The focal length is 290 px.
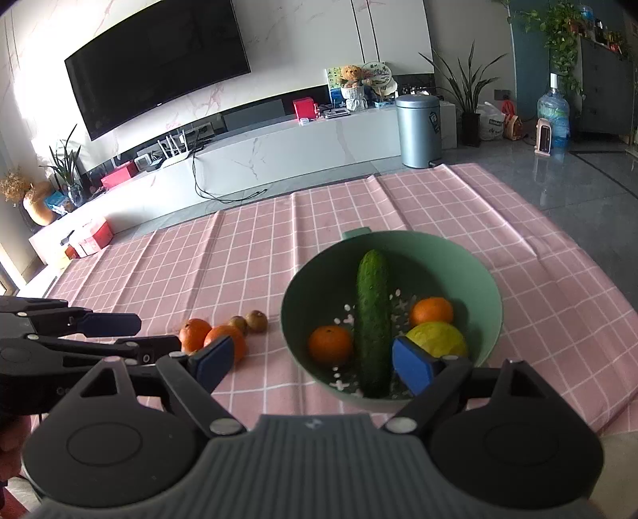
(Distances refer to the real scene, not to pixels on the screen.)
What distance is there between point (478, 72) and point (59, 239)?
345.0cm

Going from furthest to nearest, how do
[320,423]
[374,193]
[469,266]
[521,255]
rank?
[374,193] → [521,255] → [469,266] → [320,423]

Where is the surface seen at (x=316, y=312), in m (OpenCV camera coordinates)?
(0.002, 0.046, 0.312)

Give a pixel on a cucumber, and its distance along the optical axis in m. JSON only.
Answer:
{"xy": [373, 315], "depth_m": 0.275}

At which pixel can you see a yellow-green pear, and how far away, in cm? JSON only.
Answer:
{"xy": [437, 339], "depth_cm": 22.7}

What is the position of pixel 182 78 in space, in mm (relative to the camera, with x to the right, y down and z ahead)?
(-795, -1141, 1399)

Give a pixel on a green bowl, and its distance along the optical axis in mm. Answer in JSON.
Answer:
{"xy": [484, 275], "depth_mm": 247}

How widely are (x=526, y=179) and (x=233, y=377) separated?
1.695 m

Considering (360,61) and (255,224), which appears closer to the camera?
(255,224)

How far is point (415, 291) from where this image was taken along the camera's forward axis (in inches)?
13.14

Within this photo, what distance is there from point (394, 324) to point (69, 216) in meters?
2.376

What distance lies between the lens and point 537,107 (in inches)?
66.58

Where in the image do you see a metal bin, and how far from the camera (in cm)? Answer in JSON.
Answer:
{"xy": [418, 131], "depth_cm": 140.8}

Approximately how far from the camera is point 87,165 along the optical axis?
170.3 cm

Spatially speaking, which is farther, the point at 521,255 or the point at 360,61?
the point at 360,61

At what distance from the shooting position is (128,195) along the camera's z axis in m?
1.667

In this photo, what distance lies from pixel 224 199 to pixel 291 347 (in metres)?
1.664

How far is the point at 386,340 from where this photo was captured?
26.4 centimetres

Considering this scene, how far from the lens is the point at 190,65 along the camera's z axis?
1353 mm

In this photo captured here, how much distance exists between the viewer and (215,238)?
55.6cm

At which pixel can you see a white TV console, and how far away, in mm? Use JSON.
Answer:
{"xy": [278, 144], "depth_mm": 1624}

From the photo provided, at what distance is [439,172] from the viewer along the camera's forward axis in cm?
58.5
